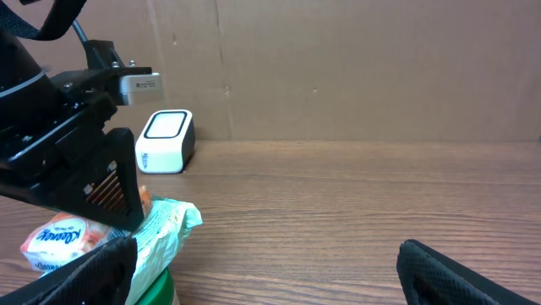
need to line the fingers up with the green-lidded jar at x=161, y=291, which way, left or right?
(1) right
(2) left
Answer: (2)
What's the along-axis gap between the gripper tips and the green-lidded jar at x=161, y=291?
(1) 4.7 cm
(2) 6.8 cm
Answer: (2)
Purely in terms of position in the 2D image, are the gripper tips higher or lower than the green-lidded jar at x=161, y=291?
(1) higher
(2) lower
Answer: (1)
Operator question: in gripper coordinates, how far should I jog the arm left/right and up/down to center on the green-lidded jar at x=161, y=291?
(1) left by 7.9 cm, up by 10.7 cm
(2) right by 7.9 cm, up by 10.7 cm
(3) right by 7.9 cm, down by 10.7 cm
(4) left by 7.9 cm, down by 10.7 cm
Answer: (4)
